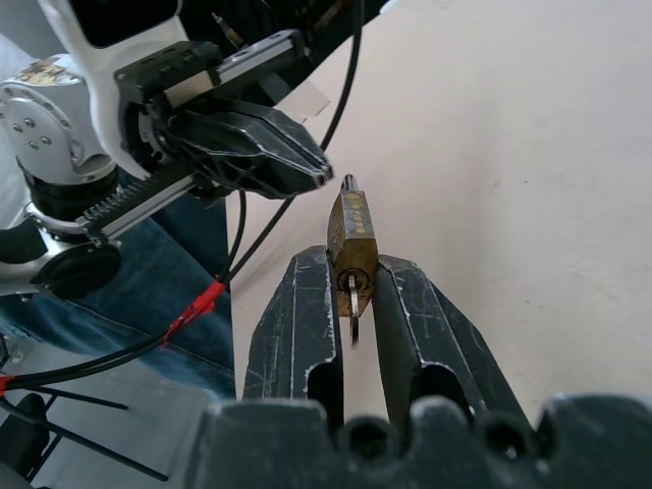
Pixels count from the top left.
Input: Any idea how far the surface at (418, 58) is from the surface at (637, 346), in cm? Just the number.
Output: 33.6
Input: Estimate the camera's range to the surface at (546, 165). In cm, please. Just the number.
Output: 22.7
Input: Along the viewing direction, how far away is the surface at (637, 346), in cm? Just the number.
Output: 15.3
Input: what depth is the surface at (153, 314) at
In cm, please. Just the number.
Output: 65.7
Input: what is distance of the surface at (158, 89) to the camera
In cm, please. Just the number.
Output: 15.1
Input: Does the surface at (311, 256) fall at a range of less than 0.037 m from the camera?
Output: no
